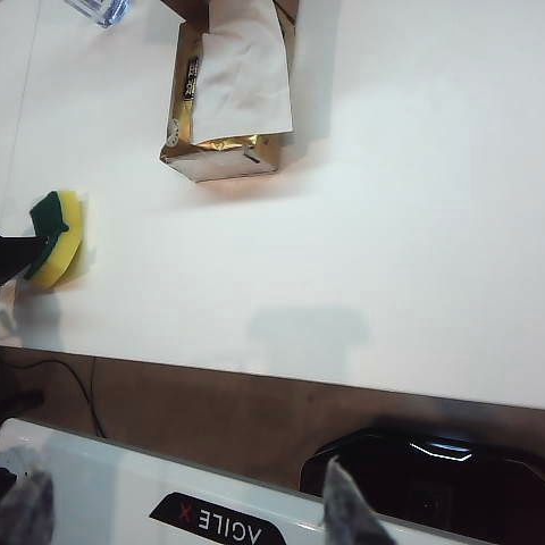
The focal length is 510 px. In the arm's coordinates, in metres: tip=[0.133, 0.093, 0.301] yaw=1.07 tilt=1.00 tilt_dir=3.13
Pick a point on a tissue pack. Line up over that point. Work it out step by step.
Tissue pack: pixel (251, 153)
Spot straight below the gripper: (503, 443)
Offset right in the image: about -0.152 m
Offset up in the image: about 0.220 m
Image right, in the arm's axes = (cos(yaw), sin(yaw)) = (cos(1.07), sin(1.07)) = (0.480, 0.877)
Image up, in the arm's axes = (-sin(yaw), cos(yaw)) = (-0.877, 0.480)
Move = offset right * image right + offset up * image up = -0.152 * (0.480, 0.877) + 0.220 * (-0.877, 0.480) = (-0.266, -0.028) m
New position = tip + move = (0.133, 0.093) + (-0.266, -0.028) = (-0.133, 0.065) m
Distance to move = sqrt((-0.266)^2 + (-0.028)^2) = 0.267 m
Lined up before the move (within 0.02 m)? 0.267 >= 0.02, so no
